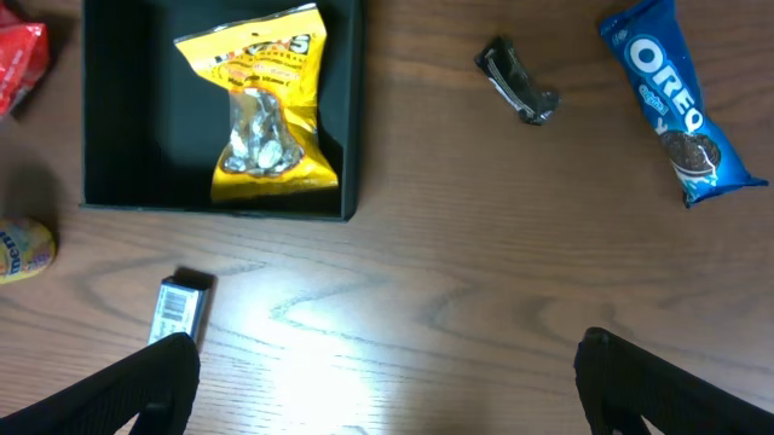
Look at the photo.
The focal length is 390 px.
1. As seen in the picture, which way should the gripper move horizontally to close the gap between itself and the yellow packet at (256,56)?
Left.
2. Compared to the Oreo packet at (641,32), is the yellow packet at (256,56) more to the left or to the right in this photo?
Left.
